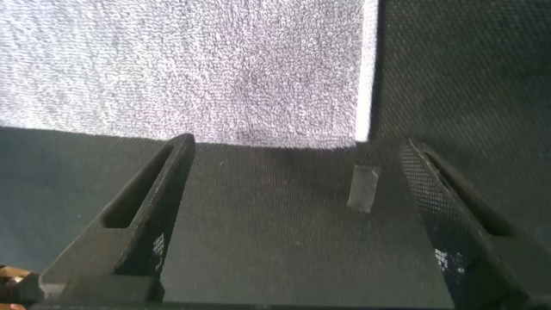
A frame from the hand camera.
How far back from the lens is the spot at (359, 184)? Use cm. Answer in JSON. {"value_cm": 15.9}
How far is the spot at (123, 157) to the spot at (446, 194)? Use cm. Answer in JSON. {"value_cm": 19.3}
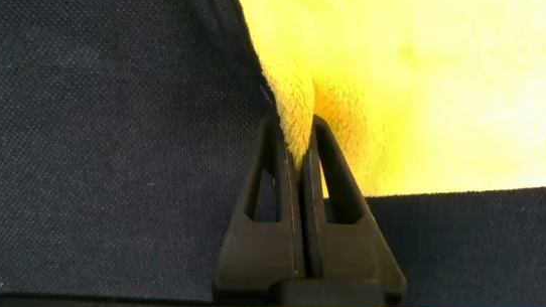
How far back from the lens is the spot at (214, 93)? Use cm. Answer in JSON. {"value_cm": 14.2}
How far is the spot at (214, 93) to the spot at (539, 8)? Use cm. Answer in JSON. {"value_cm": 14.7}
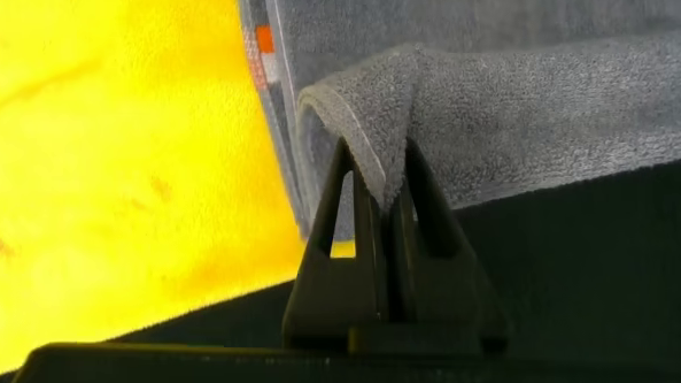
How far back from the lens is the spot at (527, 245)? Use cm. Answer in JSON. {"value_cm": 22.3}
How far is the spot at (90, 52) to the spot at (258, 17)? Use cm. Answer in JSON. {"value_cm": 8.2}
